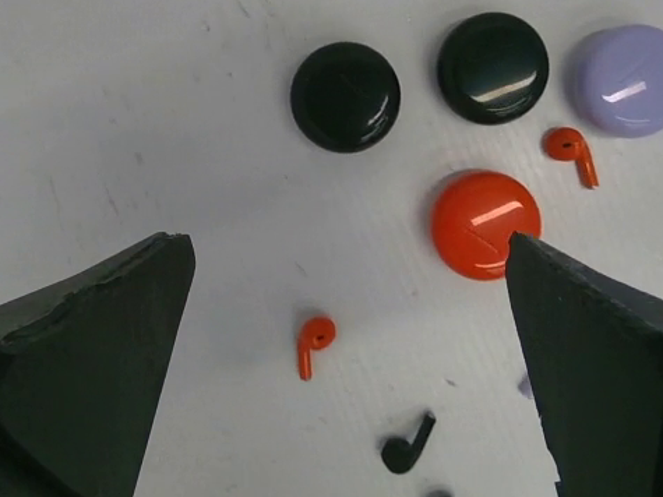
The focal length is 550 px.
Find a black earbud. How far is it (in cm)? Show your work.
Location: (401, 454)
Opposite edges: (386, 463), (431, 432)
Span in the image = sqrt((431 - 386)^2 + (463 - 432)^2) = 55 px
Actual span: about 2.6 cm
Depth = focal length * actual span / span in the image = 550 * 2.6 / 55 = 26.0 cm
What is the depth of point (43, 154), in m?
0.262
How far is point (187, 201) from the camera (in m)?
0.261
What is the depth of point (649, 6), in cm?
24.8
